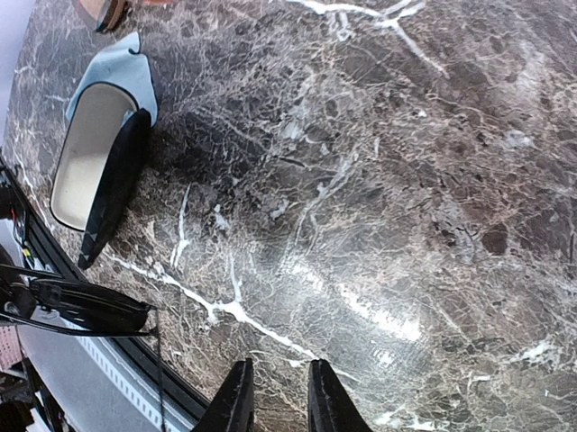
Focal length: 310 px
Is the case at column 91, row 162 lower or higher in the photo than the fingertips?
Higher.

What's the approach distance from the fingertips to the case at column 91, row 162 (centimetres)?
18.3 centimetres.

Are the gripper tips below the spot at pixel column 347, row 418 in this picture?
No.

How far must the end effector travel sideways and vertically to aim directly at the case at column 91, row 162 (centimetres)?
Left 17.6 centimetres / up 2.6 centimetres.

